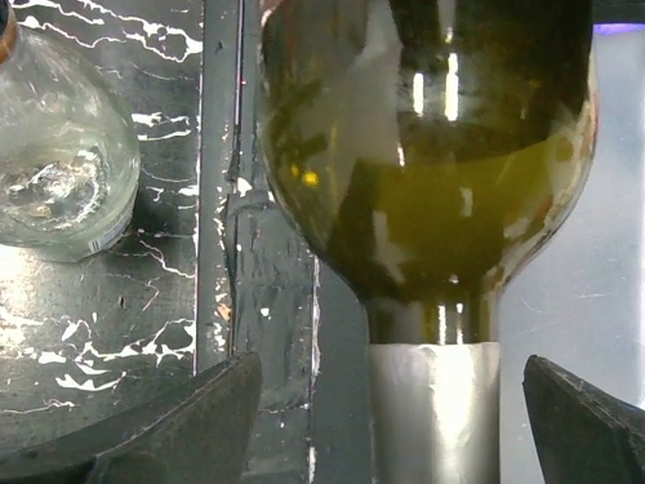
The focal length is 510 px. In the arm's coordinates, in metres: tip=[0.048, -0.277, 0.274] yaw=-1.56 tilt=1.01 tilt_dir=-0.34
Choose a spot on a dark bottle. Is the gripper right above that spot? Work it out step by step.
Dark bottle: at (428, 123)
Spot straight below the gripper: (391, 366)
Offset right in the picture ≈ -0.024 m (as if seen from straight overhead; perspective puts the point's pixel right of the landing spot)
Offset up in the picture ≈ 0.048 m
Picture right, in the arm's axes = (cos(yaw), sin(yaw)) = (cos(-1.56), sin(-1.56)) = (0.011, -1.000)
Picture up, in the arm's axes = (-sin(yaw), cos(yaw)) = (1.000, 0.011)
Move = offset right × picture right + offset up × picture up = -0.024 × (0.011, -1.000) + 0.048 × (1.000, 0.011) = (0.048, 0.025) m
Goal = tip + move = (0.048, -0.277) + (0.048, 0.025) = (0.096, -0.252) m
Length of the move = √(0.048² + 0.025²) = 0.054 m
Lined up (within 0.02 m)? 0.054 ≥ 0.02, so no
